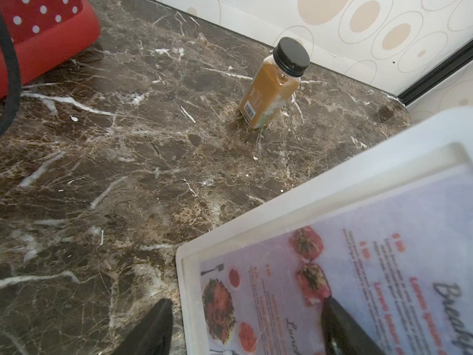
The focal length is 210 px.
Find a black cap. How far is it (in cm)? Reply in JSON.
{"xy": [291, 57], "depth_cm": 23.7}
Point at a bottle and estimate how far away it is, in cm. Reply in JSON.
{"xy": [275, 85], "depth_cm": 25.6}
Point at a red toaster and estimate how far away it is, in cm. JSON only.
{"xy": [54, 26], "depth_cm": 20.0}
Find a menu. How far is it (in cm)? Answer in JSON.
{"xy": [417, 256], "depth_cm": 7.4}
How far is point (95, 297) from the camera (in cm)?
17.4
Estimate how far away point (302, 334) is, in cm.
10.4
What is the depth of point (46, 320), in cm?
15.7
